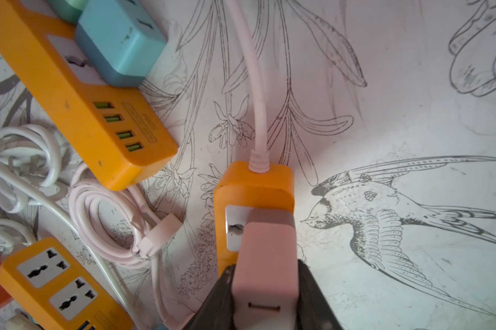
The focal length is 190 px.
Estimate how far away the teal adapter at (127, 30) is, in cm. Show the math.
Actual size ≈ 5.0 cm
Opposite edges: (89, 60), (149, 14)
Size in the image = √((149 − 89)² + (60 − 14)²) = 76 px
Distance from the camera = focal length × actual size / size in the image = 190 × 5.0 / 76 = 12.5 cm
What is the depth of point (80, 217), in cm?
20.1
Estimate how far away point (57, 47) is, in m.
0.120
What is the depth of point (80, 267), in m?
0.258
